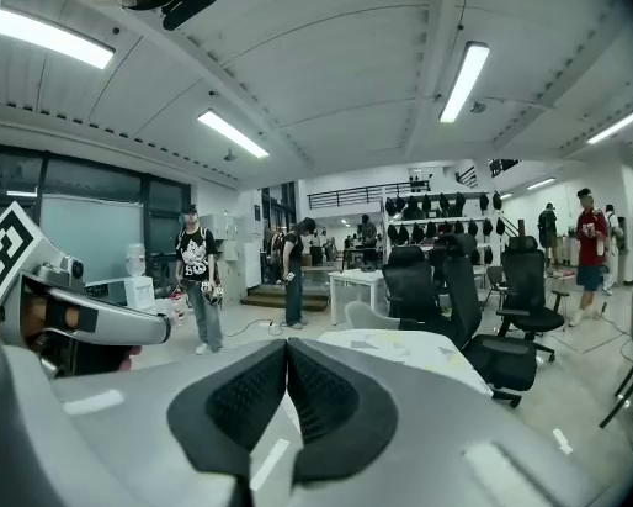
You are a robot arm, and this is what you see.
From the camera's point of view, which is nearer: the point at [283, 329] or the point at [437, 153]? the point at [283, 329]
Does the point at [123, 228] sit beyond the 5 m mark from the camera? nope
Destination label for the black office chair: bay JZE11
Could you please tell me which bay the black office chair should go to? The black office chair should go to bay JZE11.
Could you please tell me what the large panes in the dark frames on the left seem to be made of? Glass, it seems.
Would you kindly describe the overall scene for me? This is a bright indoor workspace with a white ceiling, long strip lights and a pale, shiny floor. Several people are standing around the room, with black office chairs on the right and a rack of dark items further back. Gripper jaws and a grey surface fill the foreground.
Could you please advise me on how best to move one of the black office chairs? Hold the backrest and roll it gently.
Can you tell how far the point seen at [418, 349] is from the camera? approximately 0.67 m
